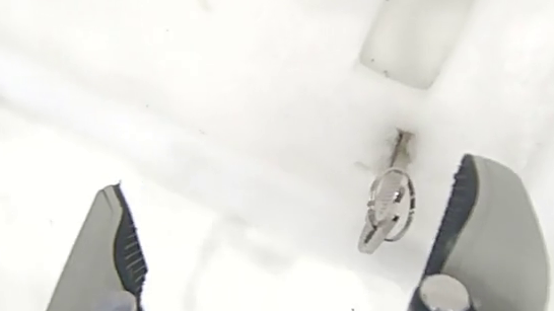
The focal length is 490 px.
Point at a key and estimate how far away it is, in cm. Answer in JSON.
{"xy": [386, 203], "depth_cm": 14.6}
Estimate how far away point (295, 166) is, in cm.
15.4
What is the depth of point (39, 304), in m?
0.269
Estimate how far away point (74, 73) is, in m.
0.166
